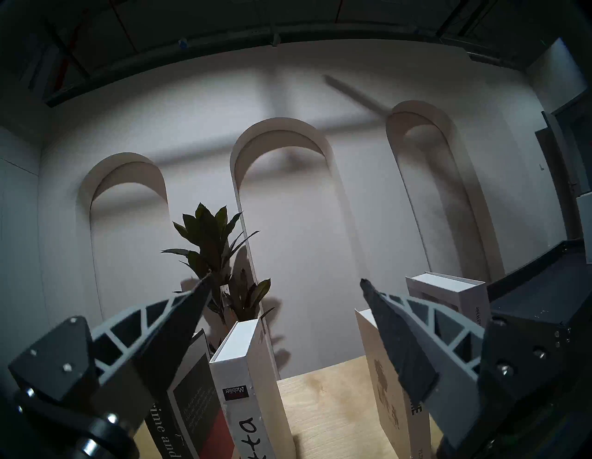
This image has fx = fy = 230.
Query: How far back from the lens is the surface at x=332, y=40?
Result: 1908 mm
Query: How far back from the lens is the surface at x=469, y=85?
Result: 1965 mm
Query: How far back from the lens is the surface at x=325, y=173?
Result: 1880 mm
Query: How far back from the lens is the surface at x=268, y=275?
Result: 1729 mm
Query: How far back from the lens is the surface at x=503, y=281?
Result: 567 mm
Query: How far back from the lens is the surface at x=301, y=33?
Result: 1872 mm
